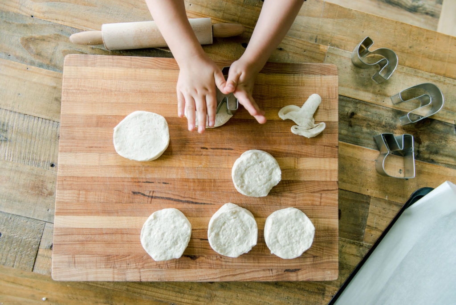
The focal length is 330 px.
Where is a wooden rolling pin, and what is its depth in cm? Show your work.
Position in the image: (150, 34)
Edge pixels: (70, 39), (243, 29)
Size in the image = √((243 - 70)² + (39 - 29)²) = 173 px
True size ≈ 27.9 cm
Distance from the camera = focal length · true size / size in the image = 330 · 27.9 / 173 = 53.2 cm
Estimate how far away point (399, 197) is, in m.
0.579
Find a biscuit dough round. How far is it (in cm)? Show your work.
Position in the image: (141, 136)
Edge pixels: (114, 142), (168, 130)
Size in the image = √((168 - 114)² + (142 - 130)²) = 55 px
True size ≈ 8.2 cm
Distance from the camera = focal length · true size / size in the image = 330 · 8.2 / 55 = 49.2 cm
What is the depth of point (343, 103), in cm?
58.5
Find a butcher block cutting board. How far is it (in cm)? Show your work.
Position in the image: (186, 173)
Edge pixels: (59, 173), (337, 173)
Size in the image = 337 - 59 = 278 px
True size ≈ 41.9 cm
Distance from the camera = focal length · true size / size in the image = 330 · 41.9 / 278 = 49.7 cm
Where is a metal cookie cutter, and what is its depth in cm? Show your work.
Position in the image: (423, 100)
Edge pixels: (393, 103), (441, 93)
Size in the image = √((441 - 393)² + (103 - 93)²) = 49 px
True size ≈ 8.9 cm
Distance from the camera = focal length · true size / size in the image = 330 · 8.9 / 49 = 59.9 cm
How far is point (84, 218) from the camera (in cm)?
48.6
